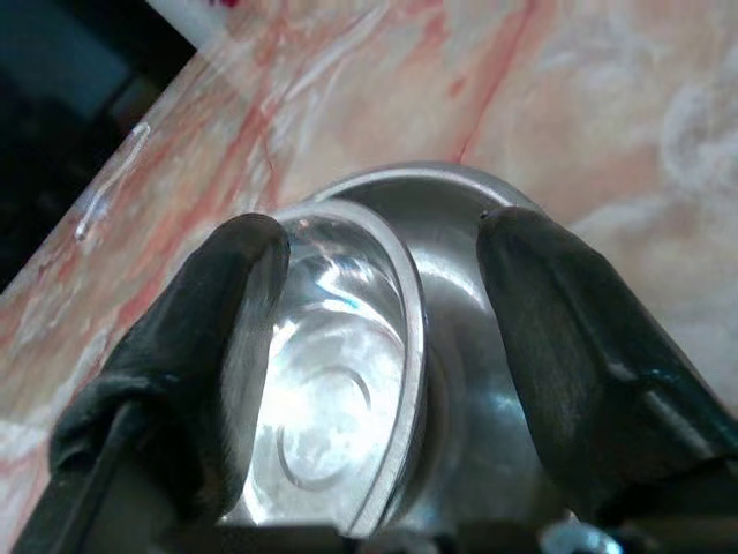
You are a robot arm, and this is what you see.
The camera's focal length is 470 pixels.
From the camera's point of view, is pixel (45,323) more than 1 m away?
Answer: no
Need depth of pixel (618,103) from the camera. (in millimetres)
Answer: around 174 mm
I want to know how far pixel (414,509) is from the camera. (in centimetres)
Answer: around 13.0 cm
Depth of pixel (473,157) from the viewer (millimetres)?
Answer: around 207 mm
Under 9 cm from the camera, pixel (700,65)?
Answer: no
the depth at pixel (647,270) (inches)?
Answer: around 5.4 in
